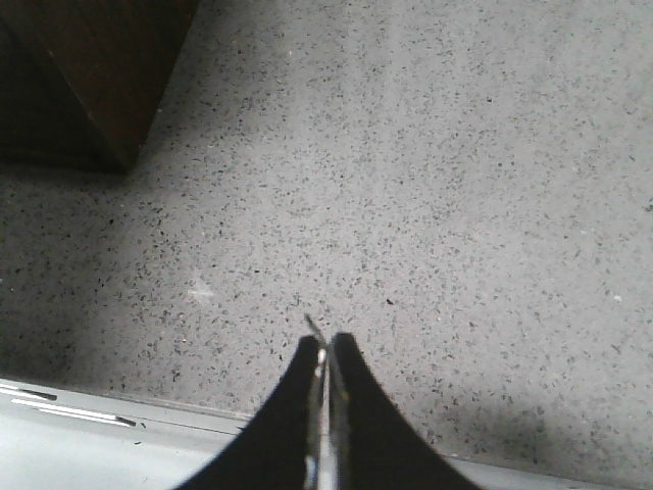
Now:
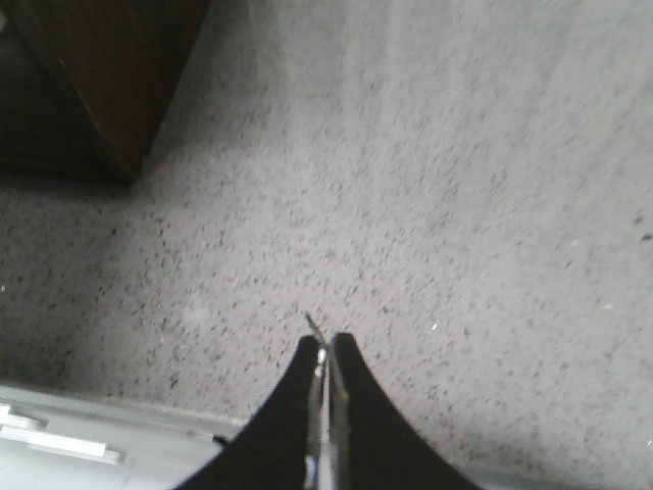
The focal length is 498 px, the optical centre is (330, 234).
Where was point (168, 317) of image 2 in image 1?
[169, 310]
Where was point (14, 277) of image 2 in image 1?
[12, 269]
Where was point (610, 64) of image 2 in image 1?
[621, 46]
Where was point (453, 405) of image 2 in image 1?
[458, 399]
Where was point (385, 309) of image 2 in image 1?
[388, 301]
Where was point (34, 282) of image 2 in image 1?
[31, 274]
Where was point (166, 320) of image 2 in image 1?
[167, 312]
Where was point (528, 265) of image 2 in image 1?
[535, 256]
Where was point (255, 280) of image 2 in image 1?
[256, 271]
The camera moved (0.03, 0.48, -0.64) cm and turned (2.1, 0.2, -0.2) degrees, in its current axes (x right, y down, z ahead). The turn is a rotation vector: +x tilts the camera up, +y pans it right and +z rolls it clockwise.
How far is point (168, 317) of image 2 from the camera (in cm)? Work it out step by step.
Match in image 1: (169, 310)
Lens distortion: small
With the camera's turn undone = (169, 310) rotated by (-2.1, -0.2, 0.2) degrees = (166, 328)
Parallax in y = 328 - 317 = 11 px
Pixels from centre = 328 - 234 = 94 px
Depth = (focal length * move down - pixels from centre * move ahead) / parallax = (498 * 0.48 - 94 * (-0.64)) / 11 = (239.04 - (-60.16)) / 11 = 299.2 / 11 = 27.2 cm
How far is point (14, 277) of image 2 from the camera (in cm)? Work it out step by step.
Match in image 1: (12, 269)
Lens distortion: small
With the camera's turn undone = (12, 269) rotated by (-2.1, -0.2, 0.2) degrees = (8, 286)
Parallax in y = 286 - 277 = 9 px, too small to triangulate
Depth ~ 28.1 cm
